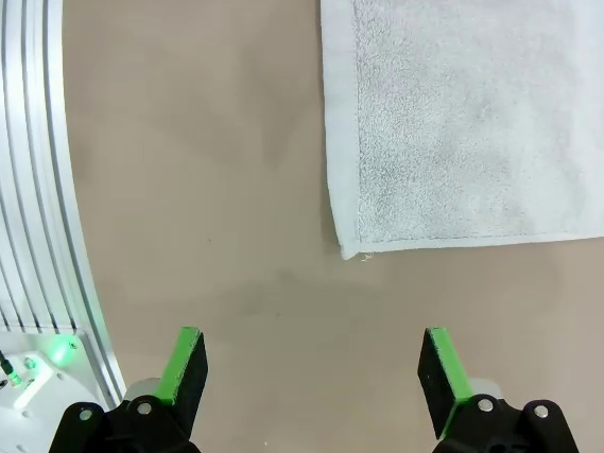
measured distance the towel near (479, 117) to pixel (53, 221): 0.404 m
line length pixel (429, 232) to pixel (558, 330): 0.159 m
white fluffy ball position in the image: White fluffy ball not found
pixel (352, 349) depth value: 0.250 m
